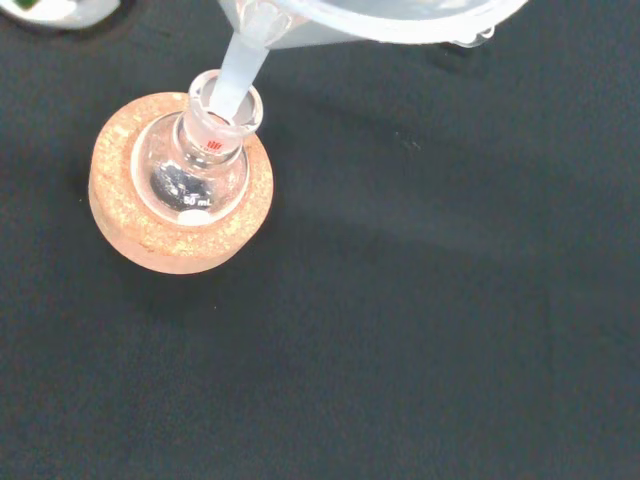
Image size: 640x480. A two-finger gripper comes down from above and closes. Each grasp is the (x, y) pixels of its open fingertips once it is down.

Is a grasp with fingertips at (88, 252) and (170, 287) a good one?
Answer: No

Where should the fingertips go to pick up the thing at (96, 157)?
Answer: [[171, 71], [270, 130]]

